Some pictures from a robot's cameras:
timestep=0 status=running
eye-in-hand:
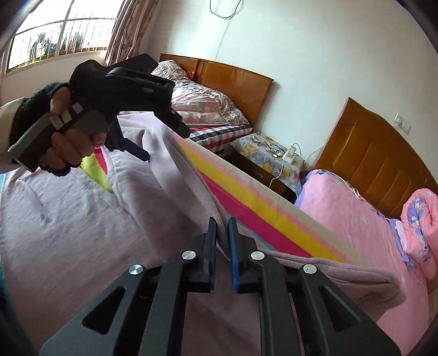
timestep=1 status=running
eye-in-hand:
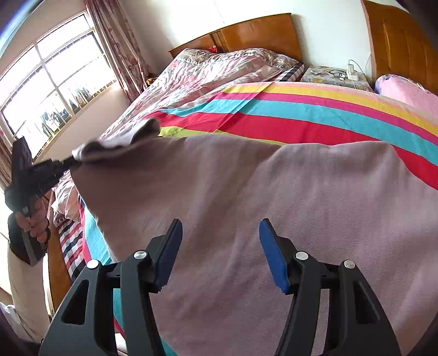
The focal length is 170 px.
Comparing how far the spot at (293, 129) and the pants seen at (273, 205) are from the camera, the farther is the spot at (293, 129).
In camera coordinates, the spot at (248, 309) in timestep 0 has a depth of 16.0 cm.
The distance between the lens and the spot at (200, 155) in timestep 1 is 22.1 cm.
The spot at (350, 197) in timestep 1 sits 12.7 cm from the camera.
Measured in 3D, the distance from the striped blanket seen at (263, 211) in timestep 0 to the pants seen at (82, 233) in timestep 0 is 31.5 cm.
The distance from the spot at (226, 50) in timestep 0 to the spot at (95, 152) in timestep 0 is 159.4 cm.
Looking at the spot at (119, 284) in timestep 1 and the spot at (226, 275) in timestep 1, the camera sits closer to the spot at (119, 284) in timestep 1.
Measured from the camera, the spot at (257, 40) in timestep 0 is 108.8 cm away.
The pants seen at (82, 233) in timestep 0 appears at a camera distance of 17.2 cm.
